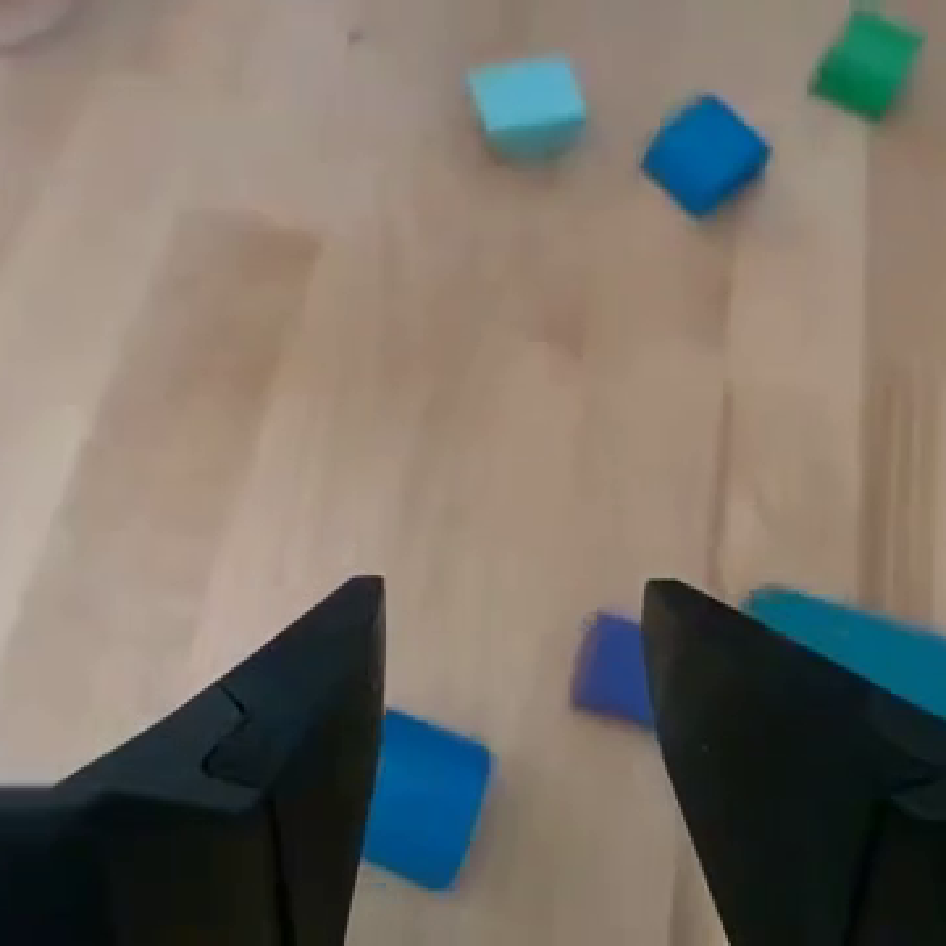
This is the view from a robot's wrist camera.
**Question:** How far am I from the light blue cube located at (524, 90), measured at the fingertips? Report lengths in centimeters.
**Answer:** Close to 24.2 centimeters.

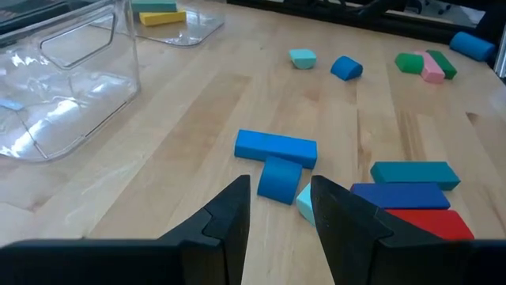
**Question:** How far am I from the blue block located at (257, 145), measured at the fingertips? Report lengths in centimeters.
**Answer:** Close to 12.6 centimeters.

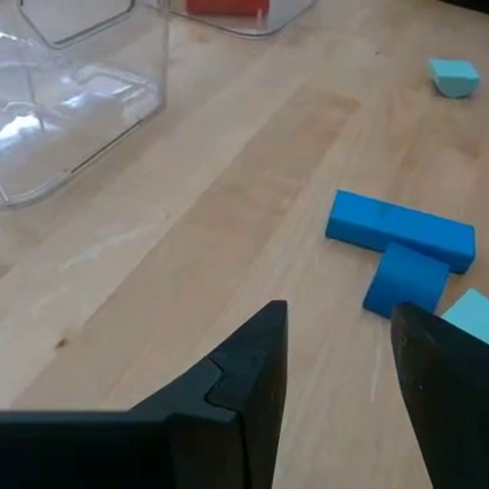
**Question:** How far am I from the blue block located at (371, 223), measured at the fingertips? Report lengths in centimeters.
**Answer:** Close to 12.1 centimeters.

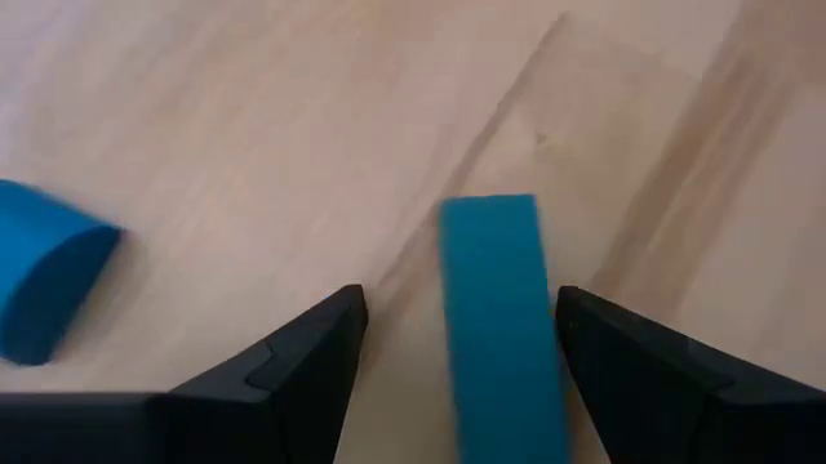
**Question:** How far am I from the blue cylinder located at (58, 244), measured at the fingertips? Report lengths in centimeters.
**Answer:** Close to 9.2 centimeters.

